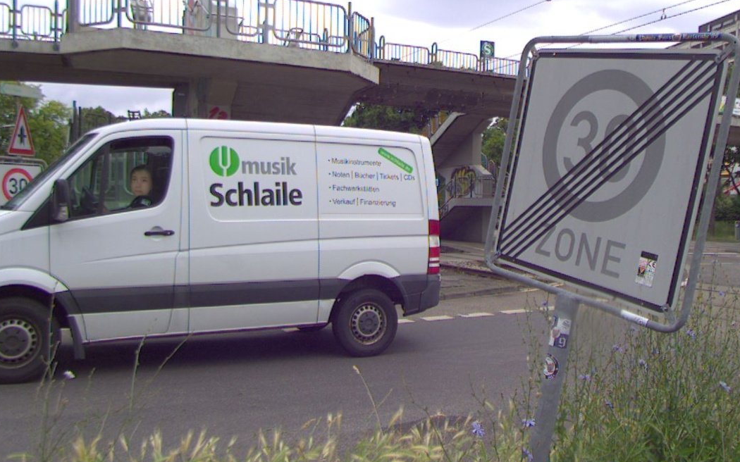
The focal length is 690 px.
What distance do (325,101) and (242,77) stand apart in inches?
83.7

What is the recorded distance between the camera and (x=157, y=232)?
648 cm

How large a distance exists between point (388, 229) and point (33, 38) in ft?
52.3

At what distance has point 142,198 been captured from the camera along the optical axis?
652cm

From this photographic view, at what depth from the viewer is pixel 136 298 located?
6.34 metres

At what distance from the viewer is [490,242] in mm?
2740

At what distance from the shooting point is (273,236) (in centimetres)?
691

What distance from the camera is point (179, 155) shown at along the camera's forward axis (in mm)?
6543

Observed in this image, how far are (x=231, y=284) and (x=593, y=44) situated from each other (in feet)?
16.0

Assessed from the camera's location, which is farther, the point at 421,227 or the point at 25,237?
the point at 421,227

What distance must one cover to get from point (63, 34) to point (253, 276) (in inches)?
314

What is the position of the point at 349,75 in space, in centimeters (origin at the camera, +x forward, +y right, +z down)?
(1429, -40, -309)

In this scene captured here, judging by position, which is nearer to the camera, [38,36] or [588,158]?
[588,158]

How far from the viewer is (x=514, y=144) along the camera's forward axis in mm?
2631

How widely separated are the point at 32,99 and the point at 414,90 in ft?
230

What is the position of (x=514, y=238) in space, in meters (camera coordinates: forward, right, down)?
(2.71, 0.57, 0.03)

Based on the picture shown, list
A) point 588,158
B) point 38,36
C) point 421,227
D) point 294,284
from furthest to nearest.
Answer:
point 38,36, point 421,227, point 294,284, point 588,158

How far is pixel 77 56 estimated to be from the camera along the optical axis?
13.2 metres

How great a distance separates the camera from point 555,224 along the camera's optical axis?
2.51m

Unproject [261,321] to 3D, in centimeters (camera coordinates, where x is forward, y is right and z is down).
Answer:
(691, -106, 85)

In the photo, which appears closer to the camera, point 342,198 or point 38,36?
point 342,198

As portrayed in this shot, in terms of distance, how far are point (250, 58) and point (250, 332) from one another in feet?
20.7

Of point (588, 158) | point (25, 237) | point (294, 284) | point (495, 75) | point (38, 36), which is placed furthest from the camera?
point (495, 75)
